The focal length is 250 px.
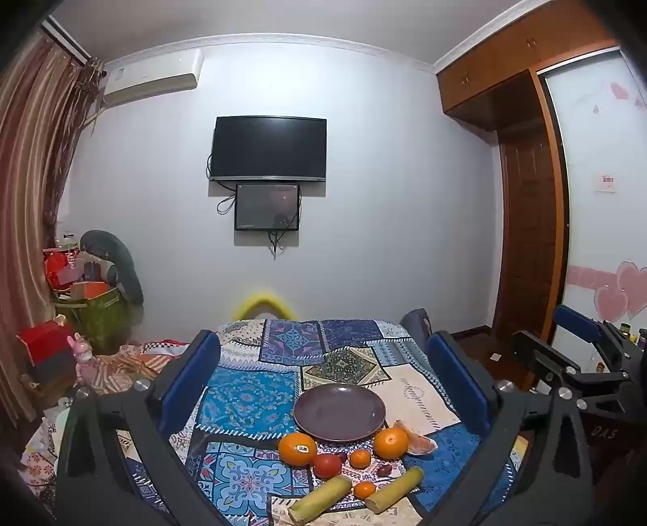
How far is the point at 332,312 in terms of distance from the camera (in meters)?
1.682

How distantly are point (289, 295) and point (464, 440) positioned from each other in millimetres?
1369

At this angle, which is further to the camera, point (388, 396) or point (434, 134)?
point (434, 134)

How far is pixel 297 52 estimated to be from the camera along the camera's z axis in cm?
138.5

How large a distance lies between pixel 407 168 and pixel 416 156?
145 millimetres

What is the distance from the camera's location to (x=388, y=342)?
79.7cm

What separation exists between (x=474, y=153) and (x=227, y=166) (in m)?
2.045

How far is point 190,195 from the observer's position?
4.549 feet

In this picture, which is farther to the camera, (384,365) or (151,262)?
(151,262)

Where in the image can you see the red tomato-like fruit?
[326, 465]

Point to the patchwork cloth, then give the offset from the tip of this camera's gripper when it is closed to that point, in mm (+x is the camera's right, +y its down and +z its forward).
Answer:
(251, 397), offset (-169, 279, 365)

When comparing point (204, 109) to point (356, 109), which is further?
point (356, 109)

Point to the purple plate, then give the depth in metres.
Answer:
(339,412), 0.468 metres

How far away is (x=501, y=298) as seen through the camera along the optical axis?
189.3 cm

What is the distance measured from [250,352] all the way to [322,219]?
1.072 metres

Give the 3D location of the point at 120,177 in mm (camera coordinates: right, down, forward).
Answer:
(-1437, -591, 1235)

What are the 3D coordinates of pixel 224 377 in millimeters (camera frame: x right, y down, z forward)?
(-262, 304, 563)

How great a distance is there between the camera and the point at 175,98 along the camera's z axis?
1253 millimetres

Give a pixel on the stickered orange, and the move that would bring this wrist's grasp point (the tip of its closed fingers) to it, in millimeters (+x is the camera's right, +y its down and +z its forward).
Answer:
(298, 449), offset (-43, 270, 185)

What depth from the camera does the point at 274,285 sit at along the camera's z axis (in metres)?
1.576

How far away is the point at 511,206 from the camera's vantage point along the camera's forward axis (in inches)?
68.87
